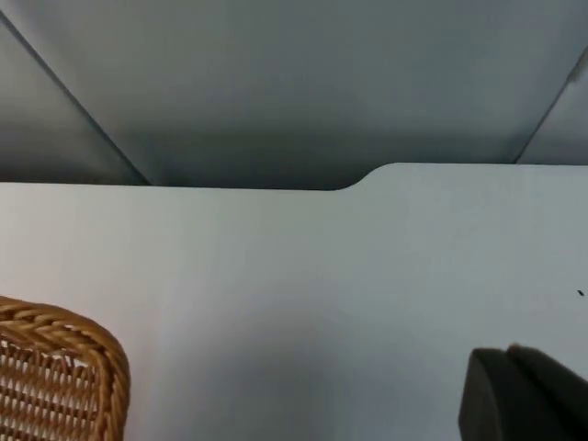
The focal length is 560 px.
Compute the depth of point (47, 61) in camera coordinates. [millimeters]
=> about 456 millimeters
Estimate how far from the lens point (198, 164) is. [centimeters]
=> about 59.4 centimeters
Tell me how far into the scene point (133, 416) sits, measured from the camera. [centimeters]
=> about 45.7 centimeters
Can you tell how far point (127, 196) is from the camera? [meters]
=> about 0.518 meters
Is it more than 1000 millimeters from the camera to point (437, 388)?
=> no
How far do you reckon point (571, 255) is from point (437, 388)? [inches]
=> about 6.1 inches
